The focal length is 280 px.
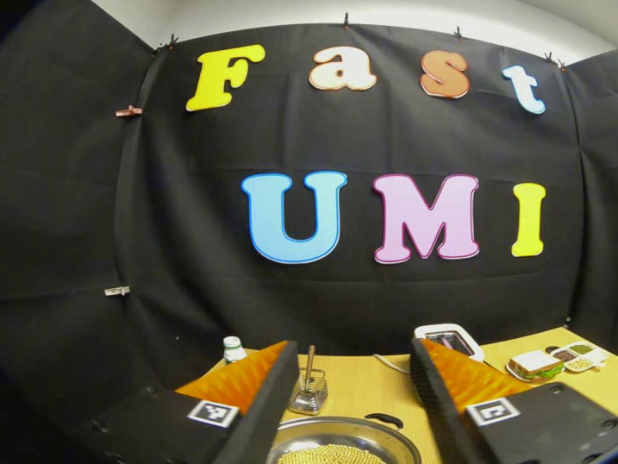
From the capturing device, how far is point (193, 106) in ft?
2.81

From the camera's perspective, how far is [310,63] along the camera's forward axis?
32.12 inches

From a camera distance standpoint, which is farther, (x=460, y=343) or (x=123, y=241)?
(x=123, y=241)

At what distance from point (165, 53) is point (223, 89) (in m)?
0.45

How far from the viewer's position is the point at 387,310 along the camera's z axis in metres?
0.86

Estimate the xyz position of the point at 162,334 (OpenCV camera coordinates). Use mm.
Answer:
(-572, 436, 884)

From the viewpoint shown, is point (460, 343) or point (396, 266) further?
point (396, 266)

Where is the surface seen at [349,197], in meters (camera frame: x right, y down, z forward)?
(0.122, -0.120, 0.838)

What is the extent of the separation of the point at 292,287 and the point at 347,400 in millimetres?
431

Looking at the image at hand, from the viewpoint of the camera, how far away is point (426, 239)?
32.54 inches

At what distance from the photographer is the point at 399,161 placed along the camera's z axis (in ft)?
2.69

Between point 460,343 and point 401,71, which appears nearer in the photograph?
point 460,343

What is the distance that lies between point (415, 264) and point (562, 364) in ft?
1.93

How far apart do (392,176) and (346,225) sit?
22.4 centimetres

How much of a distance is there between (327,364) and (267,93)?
994 millimetres

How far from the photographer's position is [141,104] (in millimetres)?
862

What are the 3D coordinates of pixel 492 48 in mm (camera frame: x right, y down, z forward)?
(740, -897, 739)

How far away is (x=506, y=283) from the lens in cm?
80.4

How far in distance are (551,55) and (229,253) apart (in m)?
1.81

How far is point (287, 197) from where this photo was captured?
0.85m

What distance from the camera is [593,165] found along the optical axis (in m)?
0.68
